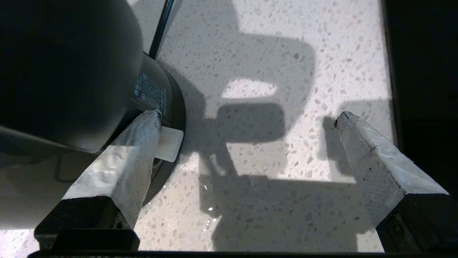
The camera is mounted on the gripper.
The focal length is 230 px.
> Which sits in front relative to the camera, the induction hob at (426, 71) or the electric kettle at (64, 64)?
electric kettle
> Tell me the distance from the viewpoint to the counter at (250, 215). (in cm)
14.3
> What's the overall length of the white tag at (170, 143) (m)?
0.017
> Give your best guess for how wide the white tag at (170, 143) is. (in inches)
0.4
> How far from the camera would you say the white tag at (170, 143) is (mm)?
120
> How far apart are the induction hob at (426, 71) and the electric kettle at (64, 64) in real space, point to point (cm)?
17.6
